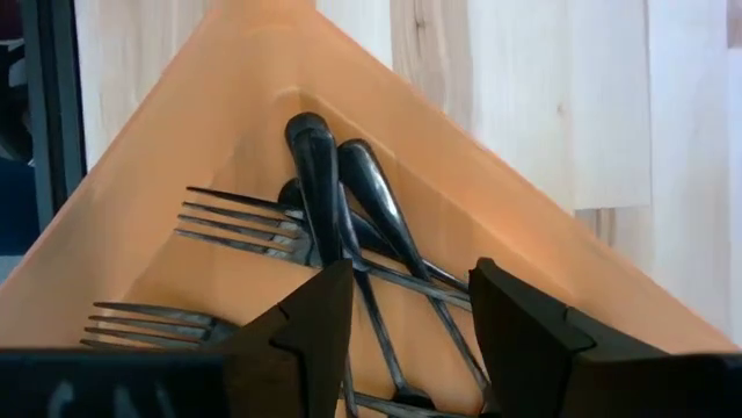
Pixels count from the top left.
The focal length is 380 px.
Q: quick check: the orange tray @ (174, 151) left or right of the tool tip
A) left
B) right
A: A
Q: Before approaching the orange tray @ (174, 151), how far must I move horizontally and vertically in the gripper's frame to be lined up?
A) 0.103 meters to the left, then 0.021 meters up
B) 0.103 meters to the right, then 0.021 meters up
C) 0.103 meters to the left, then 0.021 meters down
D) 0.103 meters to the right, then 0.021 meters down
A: A
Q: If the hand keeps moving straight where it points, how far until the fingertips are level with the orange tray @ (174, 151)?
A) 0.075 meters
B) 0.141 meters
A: A
